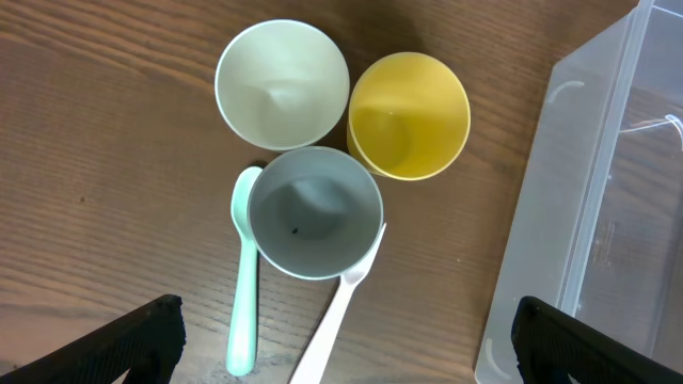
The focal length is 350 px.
Query: If the yellow cup at pixel <409, 108> and the teal spoon at pixel <240, 356> swapped places, would the yellow cup at pixel <409, 108> end up farther left in the picture?
Result: Yes
Query: Would a block dropped immediately to the image-left of the yellow cup at pixel <409, 108> crowd the space between the yellow cup at pixel <409, 108> and the teal spoon at pixel <240, 356>?
Result: Yes
